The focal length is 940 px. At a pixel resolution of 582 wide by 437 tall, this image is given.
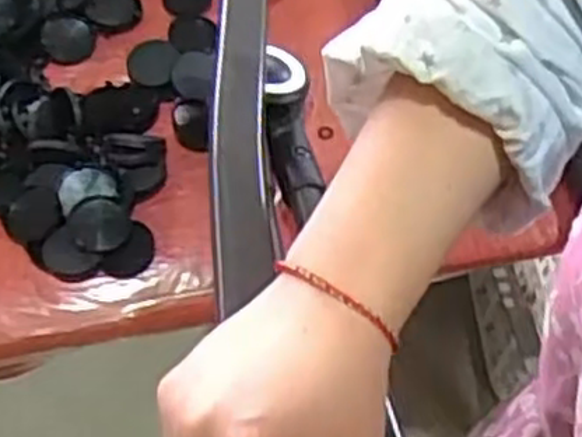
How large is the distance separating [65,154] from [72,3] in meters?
0.125

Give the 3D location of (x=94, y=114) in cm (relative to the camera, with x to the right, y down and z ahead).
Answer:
(-12.3, -6.5, 57.8)

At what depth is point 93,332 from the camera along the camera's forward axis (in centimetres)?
53.0

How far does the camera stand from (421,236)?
369mm

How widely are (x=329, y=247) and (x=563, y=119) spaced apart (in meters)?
0.105

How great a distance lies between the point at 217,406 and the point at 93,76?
1.087 ft

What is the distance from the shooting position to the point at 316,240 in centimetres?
37.3

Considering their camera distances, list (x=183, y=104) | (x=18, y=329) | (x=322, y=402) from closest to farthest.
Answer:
(x=322, y=402) → (x=18, y=329) → (x=183, y=104)

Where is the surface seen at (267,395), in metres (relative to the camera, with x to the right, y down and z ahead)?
(-0.008, 0.061, 0.332)

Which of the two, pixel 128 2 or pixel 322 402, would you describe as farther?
pixel 128 2

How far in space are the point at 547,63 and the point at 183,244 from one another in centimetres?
25.6

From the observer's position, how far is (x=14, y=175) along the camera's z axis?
54.9 centimetres

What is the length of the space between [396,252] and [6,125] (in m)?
0.282

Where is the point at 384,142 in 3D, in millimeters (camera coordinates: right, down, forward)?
(37, -30, 372)

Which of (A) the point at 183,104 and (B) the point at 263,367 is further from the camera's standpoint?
(A) the point at 183,104

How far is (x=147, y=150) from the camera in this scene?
553 mm

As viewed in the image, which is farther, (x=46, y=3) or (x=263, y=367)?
(x=46, y=3)

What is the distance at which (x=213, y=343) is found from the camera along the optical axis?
374mm

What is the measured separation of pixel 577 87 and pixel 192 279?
25.4 centimetres

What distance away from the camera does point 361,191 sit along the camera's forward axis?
1.220 feet

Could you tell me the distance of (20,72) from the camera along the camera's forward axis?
592 mm

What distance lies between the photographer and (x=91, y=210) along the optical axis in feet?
1.747

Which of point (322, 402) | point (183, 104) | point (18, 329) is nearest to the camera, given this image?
point (322, 402)
